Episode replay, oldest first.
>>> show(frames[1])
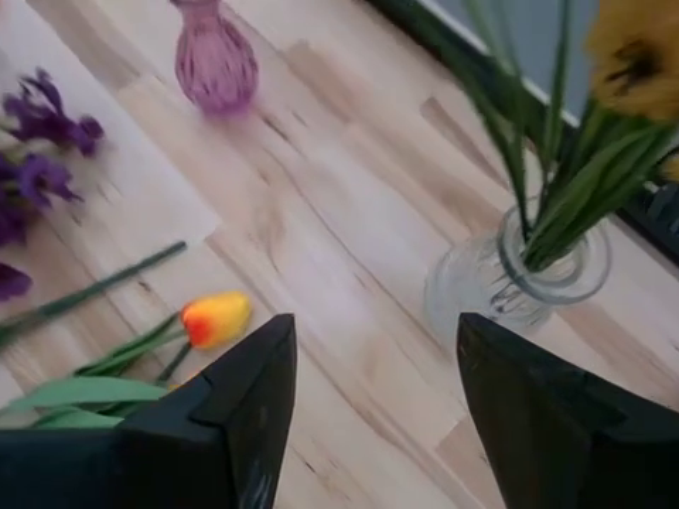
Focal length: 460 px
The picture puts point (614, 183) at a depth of 5.8 inches.
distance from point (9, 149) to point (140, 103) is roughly 4.2 inches
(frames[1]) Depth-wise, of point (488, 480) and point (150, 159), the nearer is point (488, 480).
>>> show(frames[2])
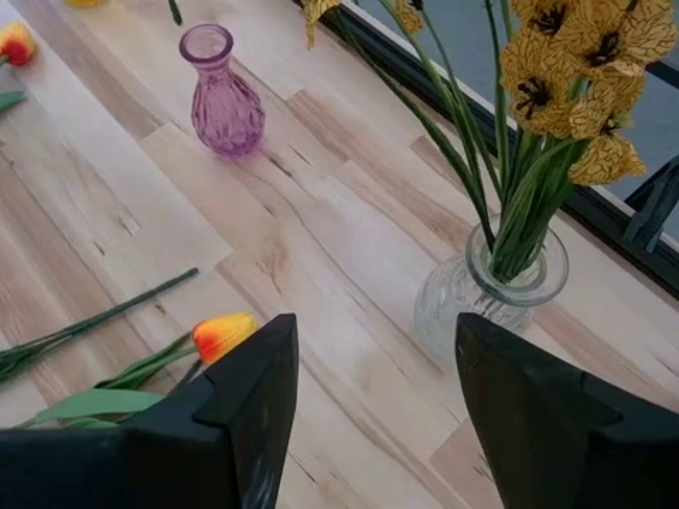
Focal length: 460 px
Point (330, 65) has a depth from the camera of 17.9 inches.
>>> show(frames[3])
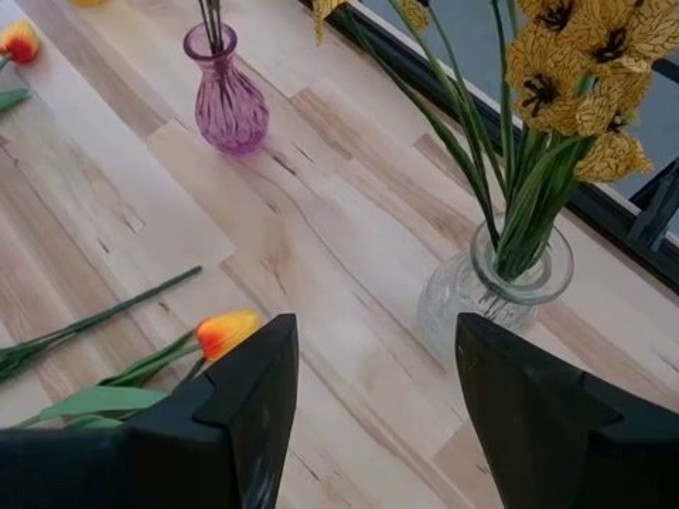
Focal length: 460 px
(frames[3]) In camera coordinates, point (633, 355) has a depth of 13.2 inches.
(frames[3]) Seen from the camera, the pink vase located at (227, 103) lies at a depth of 14.1 inches.
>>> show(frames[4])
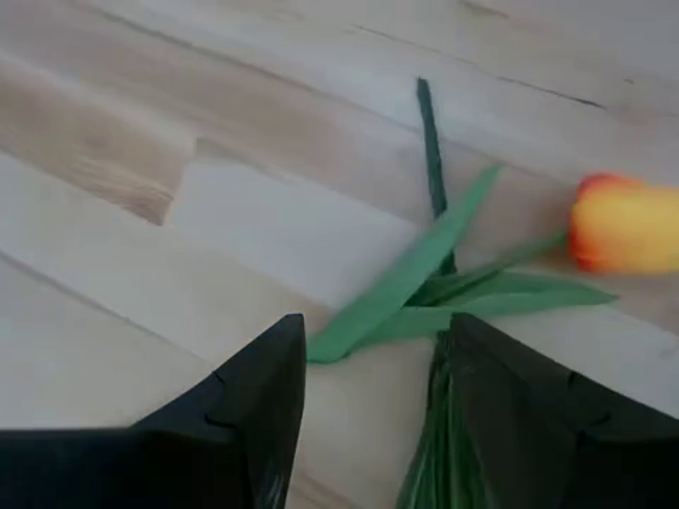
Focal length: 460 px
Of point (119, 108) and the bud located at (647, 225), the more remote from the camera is point (119, 108).
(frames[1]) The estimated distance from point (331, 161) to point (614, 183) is 9.4 inches.
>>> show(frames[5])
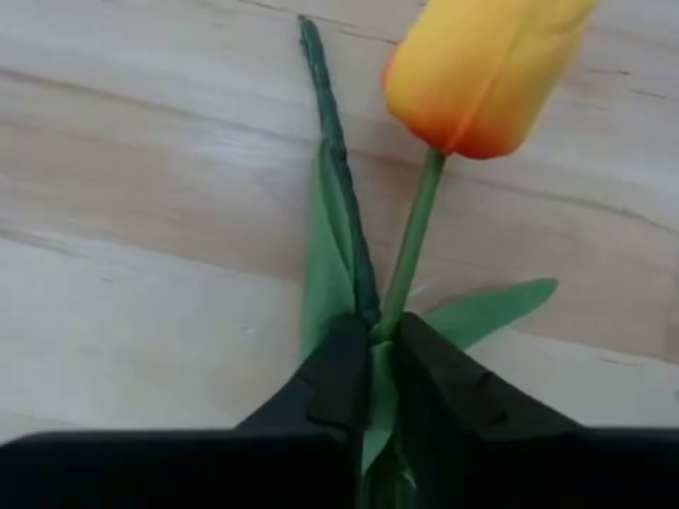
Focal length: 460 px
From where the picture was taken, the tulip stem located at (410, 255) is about 4.0 inches away.
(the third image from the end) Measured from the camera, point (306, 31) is 18.6 inches away.
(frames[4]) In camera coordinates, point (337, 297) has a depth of 7.4 inches.
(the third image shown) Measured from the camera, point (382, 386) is 13.0 inches away.
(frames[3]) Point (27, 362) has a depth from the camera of 13.2 inches.
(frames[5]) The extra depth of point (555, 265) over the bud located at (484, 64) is 1.4 inches.
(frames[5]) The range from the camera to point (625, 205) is 4.7 inches.
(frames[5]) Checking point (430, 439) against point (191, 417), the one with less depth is point (430, 439).
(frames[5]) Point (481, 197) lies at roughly 4.6 inches from the camera.
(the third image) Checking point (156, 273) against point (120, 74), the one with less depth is point (156, 273).
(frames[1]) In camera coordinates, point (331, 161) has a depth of 14.2 inches.
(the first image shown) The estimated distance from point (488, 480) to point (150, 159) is 13.1 inches.
